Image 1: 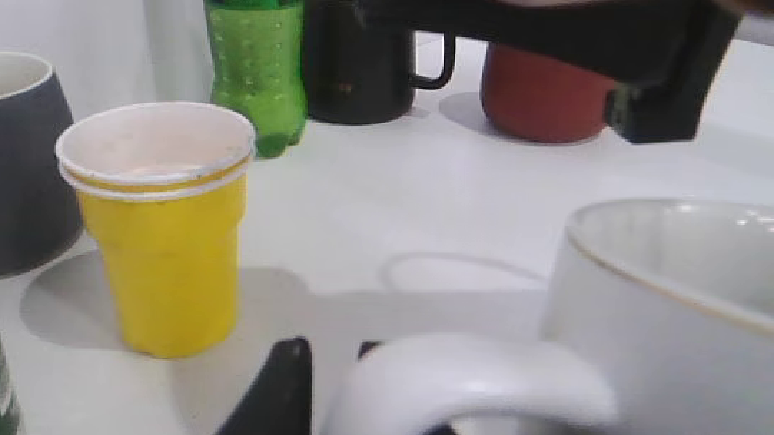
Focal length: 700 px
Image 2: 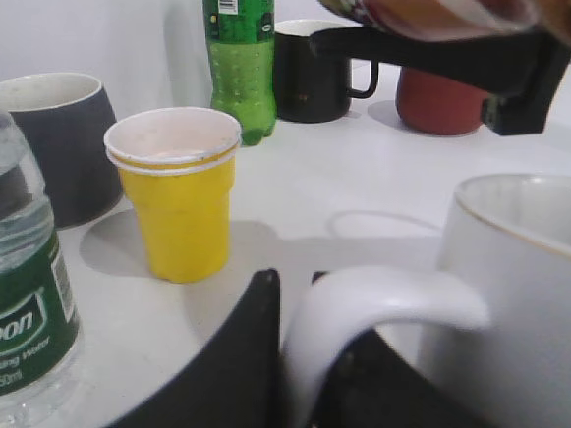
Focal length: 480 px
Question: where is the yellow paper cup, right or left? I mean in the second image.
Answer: left

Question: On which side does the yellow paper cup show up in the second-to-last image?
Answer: left

